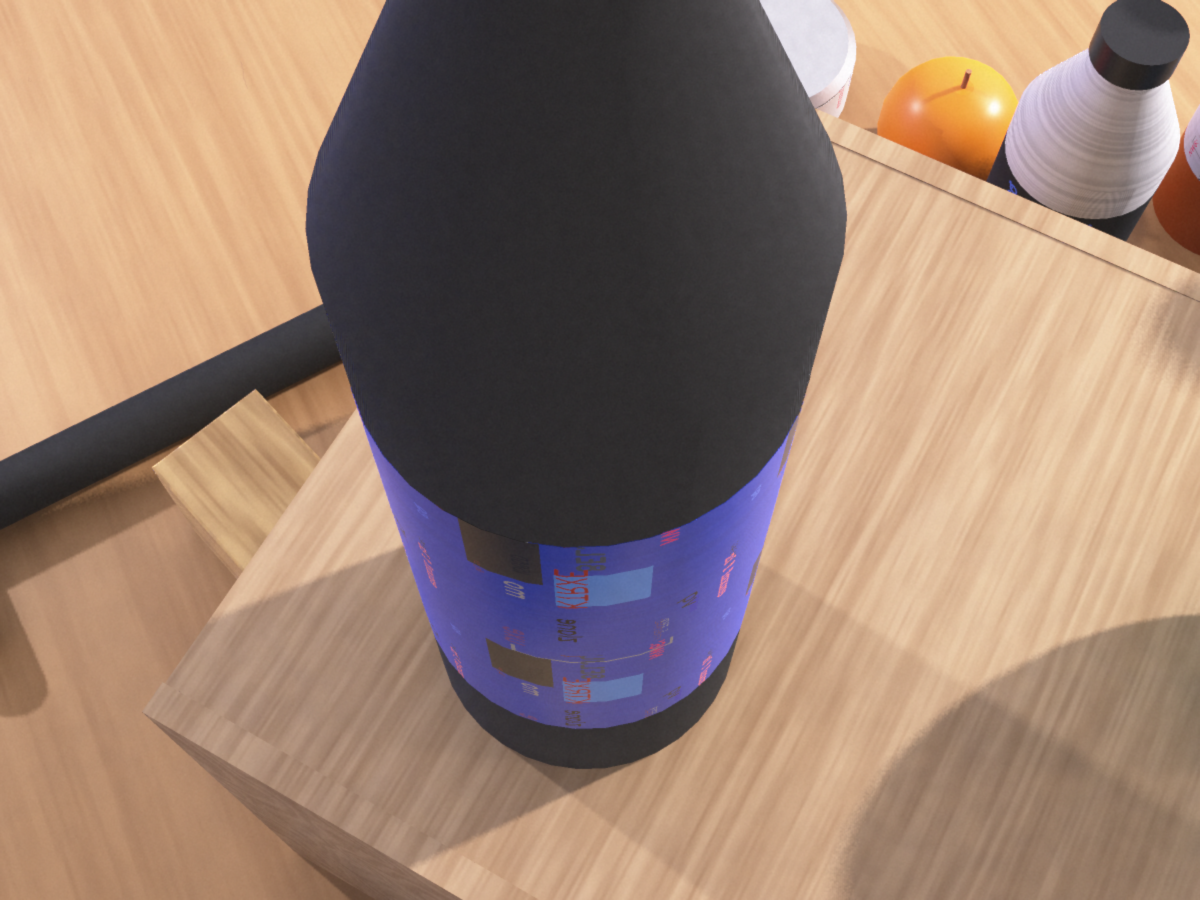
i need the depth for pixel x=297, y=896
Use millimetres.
538 millimeters.

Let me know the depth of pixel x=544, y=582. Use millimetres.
237 millimeters.

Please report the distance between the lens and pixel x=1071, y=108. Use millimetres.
518 millimeters.

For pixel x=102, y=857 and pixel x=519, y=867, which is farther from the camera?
Pixel x=102, y=857.

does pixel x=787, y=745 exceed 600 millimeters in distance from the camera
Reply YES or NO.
NO.

